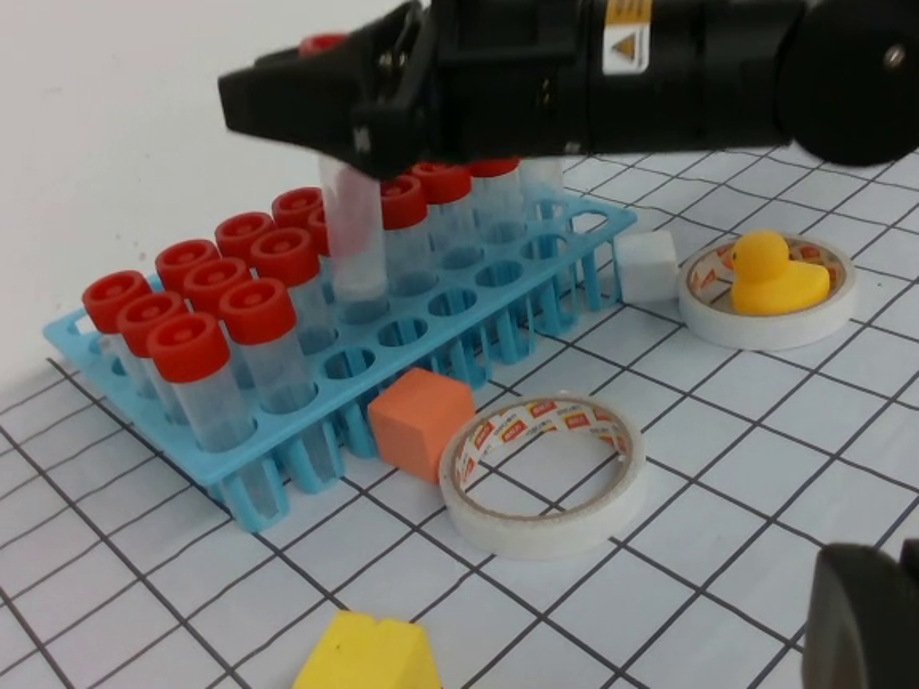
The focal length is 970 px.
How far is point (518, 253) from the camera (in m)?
0.518
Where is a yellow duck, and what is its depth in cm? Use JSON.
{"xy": [782, 275], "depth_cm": 50.6}
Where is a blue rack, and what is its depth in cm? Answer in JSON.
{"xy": [242, 485], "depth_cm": 42.5}
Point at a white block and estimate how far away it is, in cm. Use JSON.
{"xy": [648, 267], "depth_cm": 54.3}
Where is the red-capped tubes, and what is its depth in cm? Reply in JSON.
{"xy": [194, 349], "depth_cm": 38.3}
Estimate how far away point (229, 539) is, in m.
0.444
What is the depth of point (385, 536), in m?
0.429
